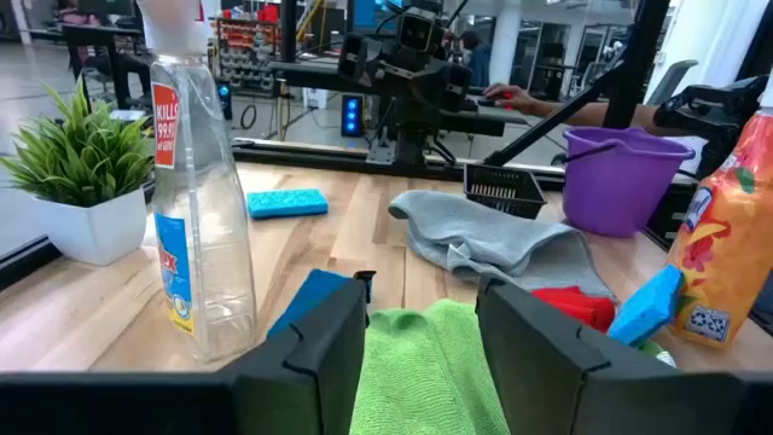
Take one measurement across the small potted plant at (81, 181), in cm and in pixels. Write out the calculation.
True size ≈ 13.4 cm
Opposite edges: (48, 236), (119, 121)
Size in the image = √((119 − 48)² + (236 − 121)²) = 135 px
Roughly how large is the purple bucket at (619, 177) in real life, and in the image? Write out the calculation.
True size ≈ 15.8 cm
Opposite edges: (627, 236), (629, 128)
Size in the image = √((629 − 627)² + (236 − 128)²) = 108 px
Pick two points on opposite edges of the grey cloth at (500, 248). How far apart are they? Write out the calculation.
True size ≈ 22.8 cm
Opposite edges: (408, 224), (597, 274)
Size in the image = √((597 − 408)² + (274 − 224)²) = 196 px
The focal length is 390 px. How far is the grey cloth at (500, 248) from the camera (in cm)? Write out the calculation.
Depth = focal length × true size ÷ size in the image = 390 × 22.8 ÷ 196 = 45.4 cm
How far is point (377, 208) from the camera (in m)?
0.589
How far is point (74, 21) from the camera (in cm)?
321.0
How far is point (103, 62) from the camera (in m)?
3.741
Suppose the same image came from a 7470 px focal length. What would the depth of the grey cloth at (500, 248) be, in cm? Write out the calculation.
Depth = focal length × true size ÷ size in the image = 7470 × 22.8 ÷ 196 = 869.0 cm
